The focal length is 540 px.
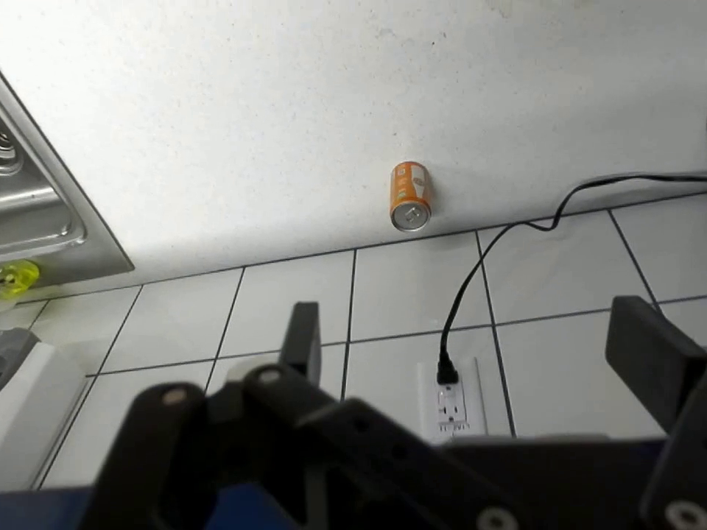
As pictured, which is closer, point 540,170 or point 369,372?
point 369,372

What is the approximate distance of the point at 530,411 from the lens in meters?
0.607

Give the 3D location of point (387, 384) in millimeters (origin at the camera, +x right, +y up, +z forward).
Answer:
(43, -152, 685)

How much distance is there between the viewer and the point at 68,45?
27.86 inches

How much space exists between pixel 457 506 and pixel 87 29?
2.591 ft

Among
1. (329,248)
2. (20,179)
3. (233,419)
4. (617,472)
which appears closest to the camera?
(617,472)

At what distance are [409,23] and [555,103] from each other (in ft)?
0.748

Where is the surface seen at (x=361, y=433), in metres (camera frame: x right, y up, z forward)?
(0.001, -0.028, 0.089)

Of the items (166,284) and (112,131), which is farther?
(166,284)

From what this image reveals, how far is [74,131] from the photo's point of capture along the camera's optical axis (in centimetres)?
79.1

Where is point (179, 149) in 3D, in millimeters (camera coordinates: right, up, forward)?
(-258, 172, 801)

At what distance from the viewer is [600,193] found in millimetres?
813

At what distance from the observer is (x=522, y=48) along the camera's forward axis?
675 mm

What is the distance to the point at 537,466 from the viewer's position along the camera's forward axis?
3.47 inches

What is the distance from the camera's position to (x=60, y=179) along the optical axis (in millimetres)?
850

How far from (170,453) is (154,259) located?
0.921 metres

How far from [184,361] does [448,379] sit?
400 mm

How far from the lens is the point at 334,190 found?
0.835m

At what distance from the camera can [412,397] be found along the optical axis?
0.662 m

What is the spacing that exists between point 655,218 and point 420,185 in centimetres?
35.6

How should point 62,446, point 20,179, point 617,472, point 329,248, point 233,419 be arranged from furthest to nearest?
point 20,179
point 329,248
point 62,446
point 233,419
point 617,472

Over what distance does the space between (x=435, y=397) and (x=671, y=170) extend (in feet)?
1.606

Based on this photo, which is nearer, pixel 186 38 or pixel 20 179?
pixel 186 38
